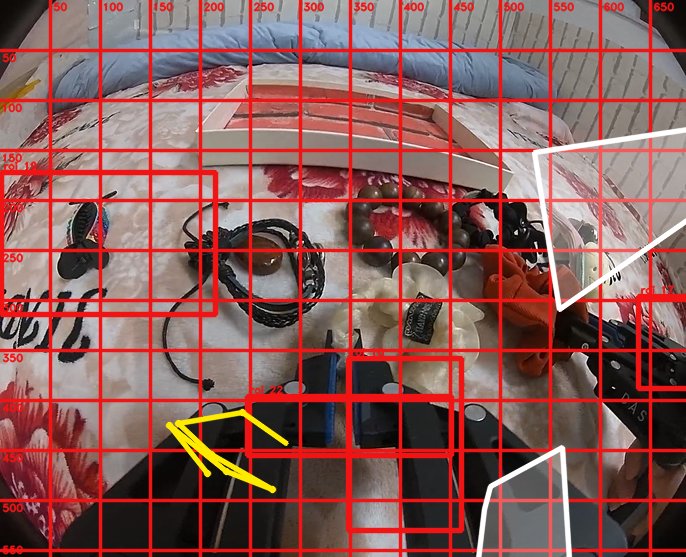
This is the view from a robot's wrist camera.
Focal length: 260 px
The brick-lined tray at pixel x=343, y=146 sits 211 mm from the camera.
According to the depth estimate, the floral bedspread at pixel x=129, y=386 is 92 mm from the camera.
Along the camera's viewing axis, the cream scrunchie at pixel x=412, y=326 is 124 mm out.
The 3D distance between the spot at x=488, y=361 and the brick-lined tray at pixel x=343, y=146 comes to 198 mm.
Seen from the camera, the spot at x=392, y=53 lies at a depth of 600 mm.
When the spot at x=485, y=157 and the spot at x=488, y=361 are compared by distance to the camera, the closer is the spot at x=488, y=361.
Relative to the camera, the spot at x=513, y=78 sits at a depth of 628 mm.
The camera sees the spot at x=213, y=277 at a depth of 142 mm.
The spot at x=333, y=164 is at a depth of 226 mm.
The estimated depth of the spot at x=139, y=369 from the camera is 99 mm.
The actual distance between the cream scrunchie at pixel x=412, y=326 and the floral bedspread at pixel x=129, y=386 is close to 149 mm.
